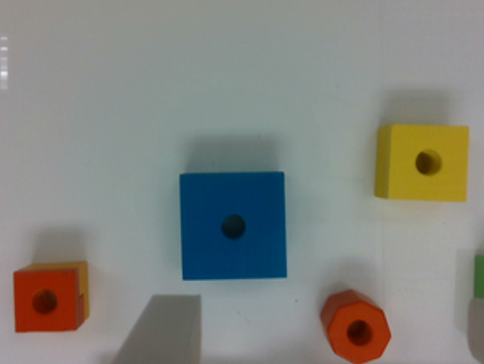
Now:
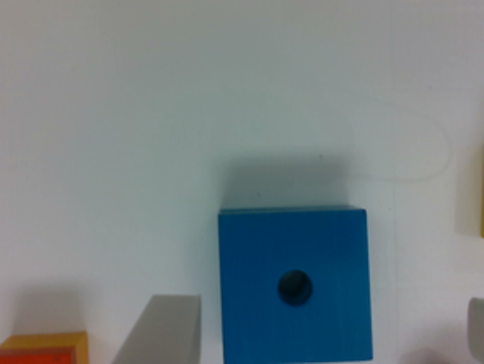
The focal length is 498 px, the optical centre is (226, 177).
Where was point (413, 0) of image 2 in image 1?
[326, 22]
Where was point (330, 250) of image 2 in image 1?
[258, 200]
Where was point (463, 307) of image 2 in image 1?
[362, 247]
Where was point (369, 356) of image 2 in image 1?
[284, 275]
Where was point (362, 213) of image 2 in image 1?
[281, 174]
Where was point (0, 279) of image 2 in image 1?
[24, 222]
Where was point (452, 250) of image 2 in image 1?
[353, 205]
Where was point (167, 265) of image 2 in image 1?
[145, 213]
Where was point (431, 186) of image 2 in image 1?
[338, 158]
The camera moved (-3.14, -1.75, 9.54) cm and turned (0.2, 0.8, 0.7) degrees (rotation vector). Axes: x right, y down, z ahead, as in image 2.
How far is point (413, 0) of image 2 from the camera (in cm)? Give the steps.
Same point in image 1: (326, 22)
Lens distortion: small
Corrected for the turn = (326, 22) rotated by (-0.2, -0.8, -0.7) degrees = (317, 23)
Shift in x = 317 - 413 = -96 px
Pixels from centre = 317 - 226 = 91 px
Depth = (focal length * move right - pixels from centre * move ahead) / shift = (498 * (-3.14) - 91 * 9.54) / (-96) = (-1563.72 - 868.14) / (-96) = -2431.86 / (-96) = 25.3 cm
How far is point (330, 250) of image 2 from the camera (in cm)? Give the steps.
Same point in image 1: (258, 200)
Lens distortion: small
Corrected for the turn = (258, 200) rotated by (-0.2, -0.8, -0.7) degrees = (251, 201)
Shift in x = 251 - 330 = -79 px
Pixels from centre = 251 - 226 = 25 px
Depth = (focal length * move right - pixels from centre * move ahead) / shift = (498 * (-3.14) - 25 * 9.54) / (-79) = (-1563.72 - 238.5) / (-79) = -1802.22 / (-79) = 22.8 cm
